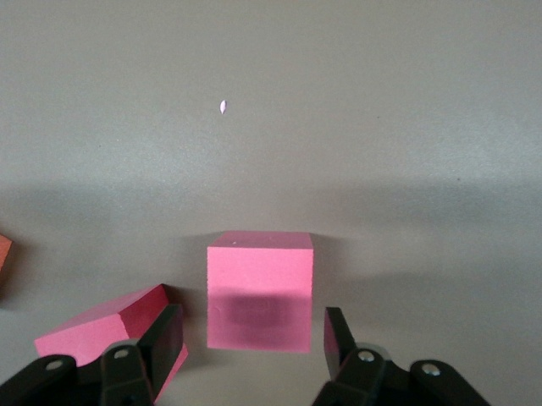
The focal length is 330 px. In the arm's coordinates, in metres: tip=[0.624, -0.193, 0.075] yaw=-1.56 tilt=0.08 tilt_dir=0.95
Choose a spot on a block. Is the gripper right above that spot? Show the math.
Block: at (258, 270)
Going straight down, the gripper lands at: (258, 314)
Error right in the image ≈ 0.001 m
Error up in the image ≈ 0.026 m
Image right, in the arm's axes = (cos(yaw), sin(yaw)) = (cos(-1.56), sin(-1.56)) = (0.011, -1.000)
Image up, in the arm's axes = (-sin(yaw), cos(yaw)) = (1.000, 0.011)
Move = error right × image right + error up × image up = 0.001 × (0.011, -1.000) + 0.026 × (1.000, 0.011) = (0.026, -0.001) m
Goal = tip + move = (0.624, -0.193) + (0.026, -0.001) = (0.650, -0.194) m
Length of the move = √(0.026² + (-0.001)²) = 0.026 m
Lined up (within 0.02 m)? 0.026 ≥ 0.02, so no
